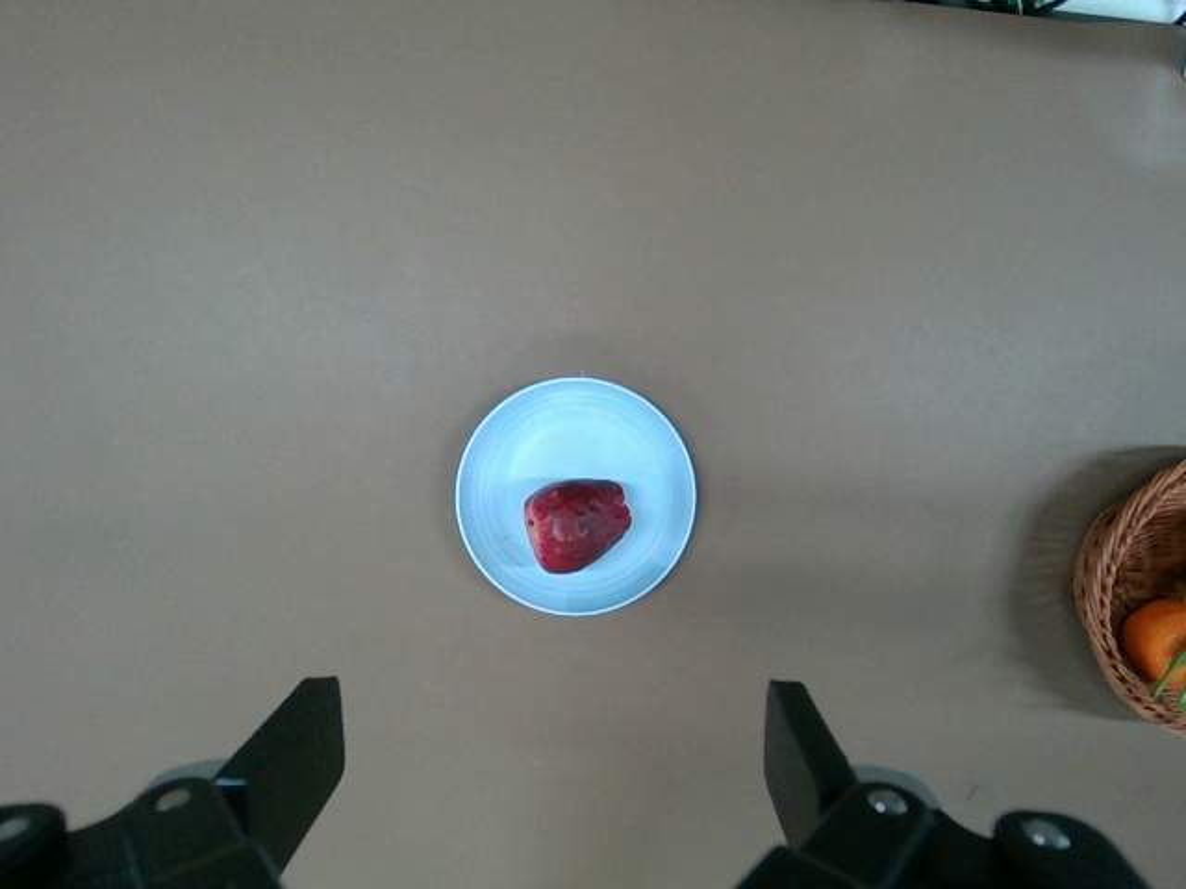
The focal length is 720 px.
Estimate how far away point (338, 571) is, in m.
0.622
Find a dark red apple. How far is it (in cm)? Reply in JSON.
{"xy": [579, 517], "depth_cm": 55.5}
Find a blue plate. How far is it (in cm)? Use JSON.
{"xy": [575, 426], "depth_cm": 61.3}
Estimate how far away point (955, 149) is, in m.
0.611
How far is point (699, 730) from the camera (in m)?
0.643
